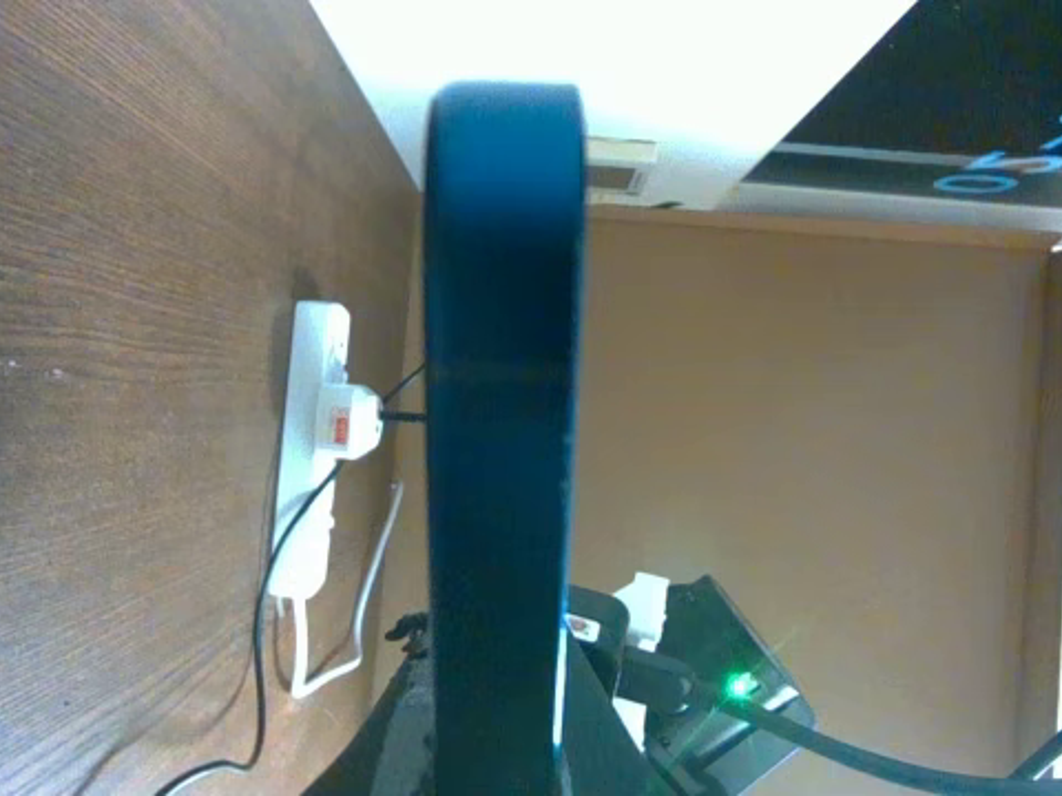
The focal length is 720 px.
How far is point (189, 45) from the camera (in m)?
0.322
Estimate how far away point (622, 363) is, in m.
0.885
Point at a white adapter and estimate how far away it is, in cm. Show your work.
Pixel: (328, 407)
Edge pixels: (314, 594), (344, 308)
Span in pixels = sqrt((344 - 314)^2 + (594 - 308)^2) = 288 px
Actual span: about 20.7 cm
Depth = focal length * actual span / span in pixels = 720 * 20.7 / 288 = 51.8 cm
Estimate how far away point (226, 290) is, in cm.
38.1
